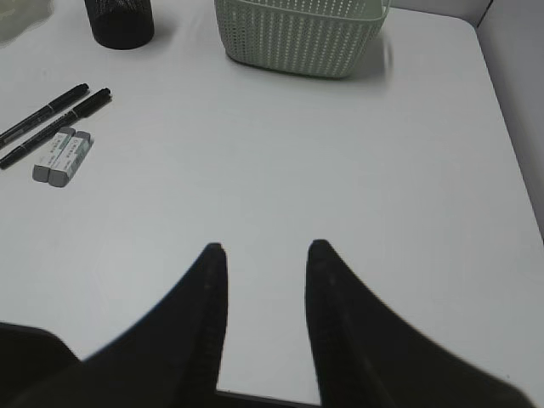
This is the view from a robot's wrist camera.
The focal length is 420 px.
(1) Give me the direct distance from the surface at (42,266) to the surface at (424,138). In inches, please. Reply in plain English.
Solution: Roughly 15 in.
(2) Would you say the surface at (18,149) lies more than 6 in from where the camera is?
Solution: yes
(3) Determine whether the surface at (414,310) is positioned farther from the camera than the surface at (424,138).
Solution: no
(4) At what distance from the camera does the surface at (513,320) appear (inches)? Reply in plain English.
Solution: 13 in, roughly.
(5) Depth reading at the surface at (42,266) (inches)? Reply in plain English.
Solution: The surface at (42,266) sits about 13 in away.
